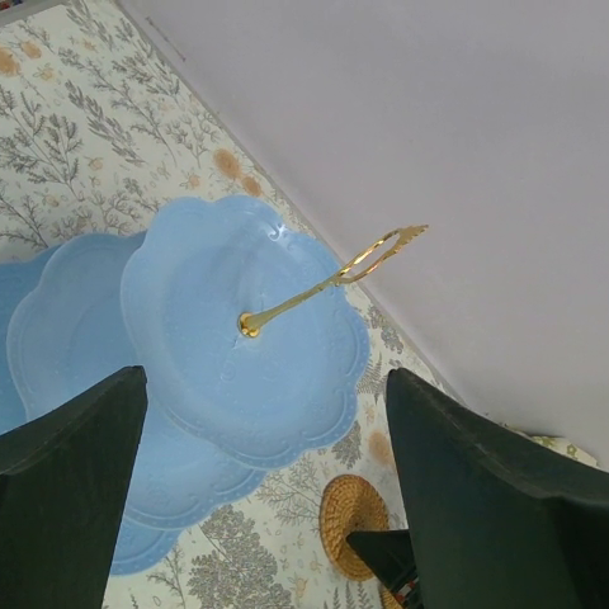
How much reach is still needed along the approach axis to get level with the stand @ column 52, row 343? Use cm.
11.1cm
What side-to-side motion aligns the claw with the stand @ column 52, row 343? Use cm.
13.0cm left
